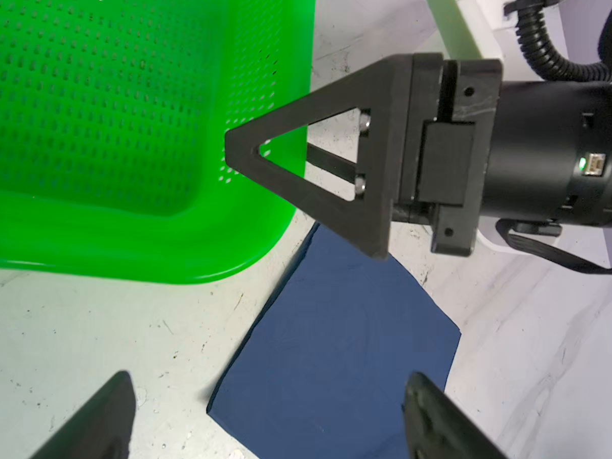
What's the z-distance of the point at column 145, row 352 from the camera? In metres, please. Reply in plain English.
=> It's roughly 0.234 m from the lens.
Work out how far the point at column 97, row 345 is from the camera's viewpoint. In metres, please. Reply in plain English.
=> Its depth is about 0.220 m.
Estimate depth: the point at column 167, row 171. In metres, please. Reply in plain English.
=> Depth: 0.243 m.
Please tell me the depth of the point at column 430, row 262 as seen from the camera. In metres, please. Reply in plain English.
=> Roughly 0.386 m from the viewpoint.
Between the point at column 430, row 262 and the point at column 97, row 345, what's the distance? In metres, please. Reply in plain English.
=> I get 0.318 m.
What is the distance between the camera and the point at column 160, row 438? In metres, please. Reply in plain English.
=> Roughly 0.235 m from the viewpoint.
